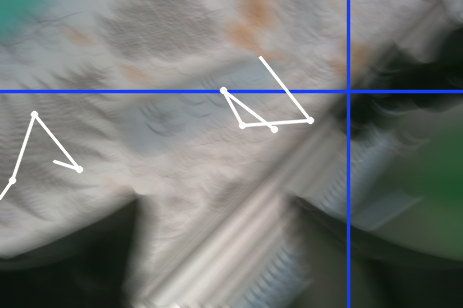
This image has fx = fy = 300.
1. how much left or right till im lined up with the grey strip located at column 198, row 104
1.8 cm left
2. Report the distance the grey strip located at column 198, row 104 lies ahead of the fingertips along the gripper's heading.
15.1 cm
